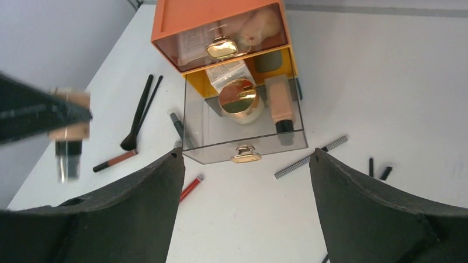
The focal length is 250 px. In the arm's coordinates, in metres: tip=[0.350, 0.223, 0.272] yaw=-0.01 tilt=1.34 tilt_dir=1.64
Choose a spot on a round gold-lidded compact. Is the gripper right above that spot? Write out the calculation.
Round gold-lidded compact: at (241, 103)
Spot straight below the gripper: (304, 206)
Offset right in the image ~ -0.061 m
Offset up in the image ~ 0.128 m
Image right, in the arm's axes = (cos(yaw), sin(yaw)) = (cos(-0.01), sin(-0.01)) = (1.000, -0.010)
Image up, in the arm's axes = (-sin(yaw), cos(yaw)) = (0.010, 1.000)
Move = offset right * image right + offset up * image up = -0.061 * (1.000, -0.010) + 0.128 * (0.010, 1.000) = (-0.060, 0.129) m
Goal = tip + move = (0.350, 0.223) + (-0.060, 0.129) = (0.290, 0.352) m
Length of the move = sqrt((-0.060)**2 + 0.129**2) = 0.142 m
Lined up (within 0.02 m)? 0.142 >= 0.02, so no
